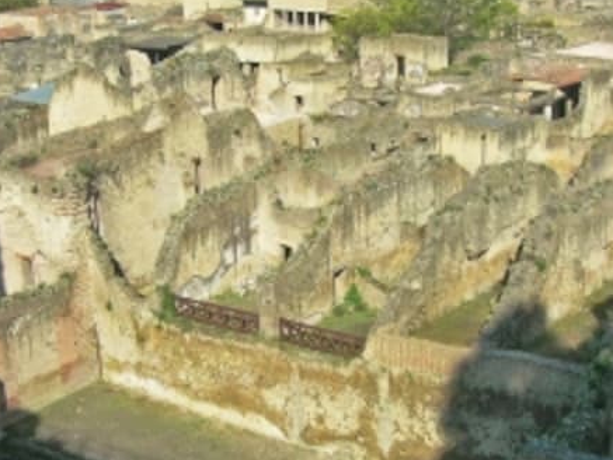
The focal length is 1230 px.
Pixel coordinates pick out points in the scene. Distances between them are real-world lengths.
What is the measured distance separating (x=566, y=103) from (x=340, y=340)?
60.8 feet

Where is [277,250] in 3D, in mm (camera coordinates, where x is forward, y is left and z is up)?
(24118, 578, -398)

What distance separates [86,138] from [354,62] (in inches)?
766

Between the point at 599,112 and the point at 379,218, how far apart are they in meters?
10.8

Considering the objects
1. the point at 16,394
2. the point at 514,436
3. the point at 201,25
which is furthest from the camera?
the point at 201,25

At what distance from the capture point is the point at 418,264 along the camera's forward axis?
20217mm

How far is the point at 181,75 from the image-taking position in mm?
32899

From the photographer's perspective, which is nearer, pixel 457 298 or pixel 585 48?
pixel 457 298

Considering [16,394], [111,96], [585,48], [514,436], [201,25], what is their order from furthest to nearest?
[201,25] → [585,48] → [111,96] → [16,394] → [514,436]

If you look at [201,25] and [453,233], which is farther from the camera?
[201,25]

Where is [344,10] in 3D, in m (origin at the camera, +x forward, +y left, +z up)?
(52.74, -1.62, 9.39)

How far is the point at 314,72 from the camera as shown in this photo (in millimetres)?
40552

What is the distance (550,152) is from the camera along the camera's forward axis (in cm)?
2906

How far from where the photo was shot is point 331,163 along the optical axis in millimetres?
26108

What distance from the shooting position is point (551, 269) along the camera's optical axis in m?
20.1

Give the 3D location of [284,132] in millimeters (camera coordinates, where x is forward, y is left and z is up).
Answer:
(33751, 616, 2673)

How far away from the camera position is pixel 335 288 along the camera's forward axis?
22.3 meters

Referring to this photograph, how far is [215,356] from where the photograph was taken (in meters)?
19.5

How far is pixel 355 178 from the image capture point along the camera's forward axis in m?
26.6

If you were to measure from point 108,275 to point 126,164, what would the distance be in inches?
136

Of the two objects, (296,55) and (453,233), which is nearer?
(453,233)

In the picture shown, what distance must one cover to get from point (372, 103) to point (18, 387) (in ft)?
54.7

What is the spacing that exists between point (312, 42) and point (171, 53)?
573 cm
